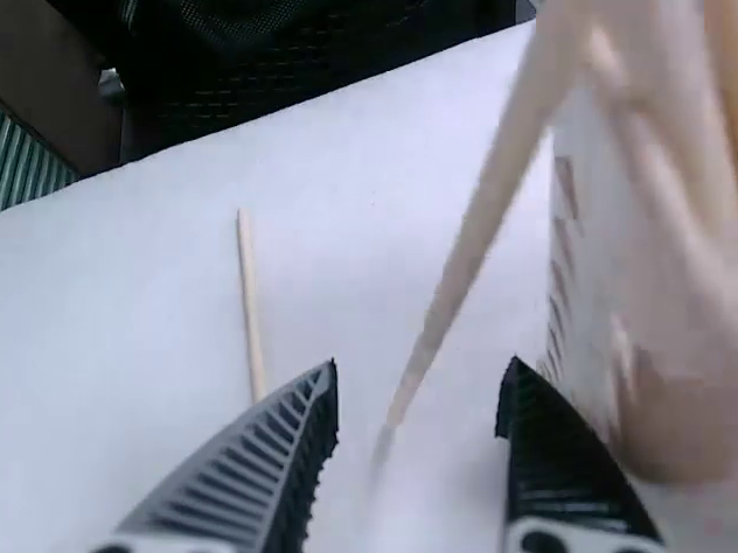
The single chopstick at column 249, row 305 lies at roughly 0.246 m from the camera.
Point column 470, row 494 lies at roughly 0.183 m from the camera.
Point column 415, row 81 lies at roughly 0.297 m from the camera.
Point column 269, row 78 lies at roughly 0.569 m from the camera.
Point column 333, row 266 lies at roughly 0.246 m from the camera.
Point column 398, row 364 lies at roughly 0.213 m from the camera.
